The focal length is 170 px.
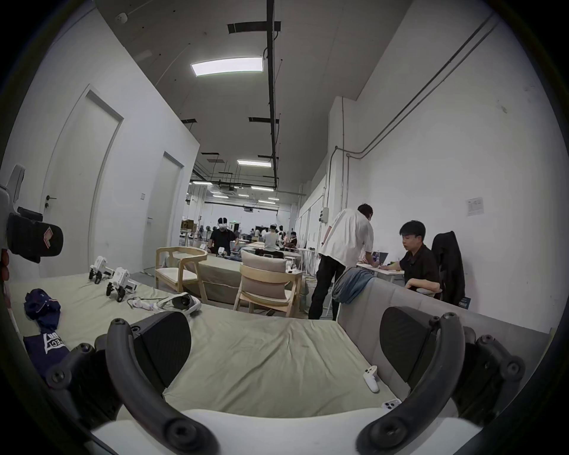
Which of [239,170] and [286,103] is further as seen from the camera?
[239,170]

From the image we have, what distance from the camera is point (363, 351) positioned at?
0.598m

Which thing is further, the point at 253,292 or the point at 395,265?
the point at 395,265

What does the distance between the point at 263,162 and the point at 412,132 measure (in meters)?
4.784

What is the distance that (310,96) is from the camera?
4.131 metres

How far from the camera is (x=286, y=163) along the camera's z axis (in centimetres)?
889.3

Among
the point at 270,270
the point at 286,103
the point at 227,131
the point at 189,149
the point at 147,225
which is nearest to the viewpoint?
the point at 270,270

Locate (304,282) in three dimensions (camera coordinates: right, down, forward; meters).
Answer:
(0.259, 0.694, 2.085)

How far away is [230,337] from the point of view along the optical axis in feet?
2.206

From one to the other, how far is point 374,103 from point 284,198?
597.5 centimetres

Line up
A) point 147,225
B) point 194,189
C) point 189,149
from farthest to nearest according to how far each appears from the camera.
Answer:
point 194,189 > point 189,149 > point 147,225

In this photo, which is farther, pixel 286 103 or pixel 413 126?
pixel 286 103

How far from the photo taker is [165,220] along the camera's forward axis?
3027mm

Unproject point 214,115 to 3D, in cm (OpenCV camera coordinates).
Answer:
(-272.5, -440.0, 525.5)

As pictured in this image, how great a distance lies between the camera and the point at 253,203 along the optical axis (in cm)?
819.2

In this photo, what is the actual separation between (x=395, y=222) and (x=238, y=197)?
7.236 meters

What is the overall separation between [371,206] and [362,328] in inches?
116.82

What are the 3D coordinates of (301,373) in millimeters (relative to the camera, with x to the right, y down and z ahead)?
(65, 558, 486)

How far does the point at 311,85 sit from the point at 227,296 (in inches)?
216.57

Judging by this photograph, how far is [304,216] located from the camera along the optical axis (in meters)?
7.501

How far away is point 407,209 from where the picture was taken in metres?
2.007

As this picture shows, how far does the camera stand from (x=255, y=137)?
6928mm

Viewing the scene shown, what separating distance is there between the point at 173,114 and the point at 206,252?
287.9 centimetres
